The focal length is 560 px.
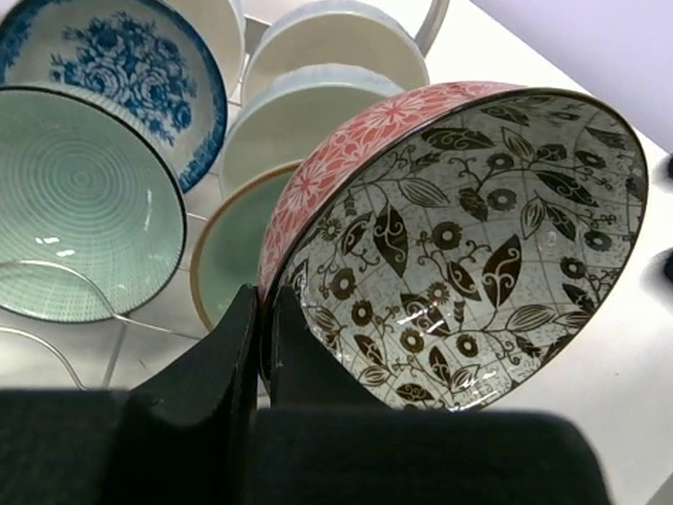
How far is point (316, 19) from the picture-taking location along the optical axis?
306 mm

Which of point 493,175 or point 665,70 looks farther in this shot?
point 665,70

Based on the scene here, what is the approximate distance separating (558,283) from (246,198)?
11.9 cm

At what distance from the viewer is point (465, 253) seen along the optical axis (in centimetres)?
19.5

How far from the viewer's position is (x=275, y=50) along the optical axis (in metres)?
0.317

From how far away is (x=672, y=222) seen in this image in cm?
63.3

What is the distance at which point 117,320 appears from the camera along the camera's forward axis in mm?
299

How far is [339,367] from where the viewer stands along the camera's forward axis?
0.093 meters

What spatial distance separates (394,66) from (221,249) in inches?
6.36

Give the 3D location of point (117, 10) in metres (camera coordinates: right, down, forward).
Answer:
(-0.112, -0.124, 0.272)

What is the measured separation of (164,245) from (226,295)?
0.040m

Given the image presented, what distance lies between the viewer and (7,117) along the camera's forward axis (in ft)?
0.667

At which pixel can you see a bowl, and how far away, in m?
(465, 242), 0.194 m

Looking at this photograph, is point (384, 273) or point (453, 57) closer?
point (384, 273)

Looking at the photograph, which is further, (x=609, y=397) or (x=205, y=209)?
(x=609, y=397)

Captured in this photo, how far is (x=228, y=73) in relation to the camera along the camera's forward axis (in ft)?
1.052

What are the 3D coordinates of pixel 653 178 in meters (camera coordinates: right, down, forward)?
(0.380, -0.090, 0.693)

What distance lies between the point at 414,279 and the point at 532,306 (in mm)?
39
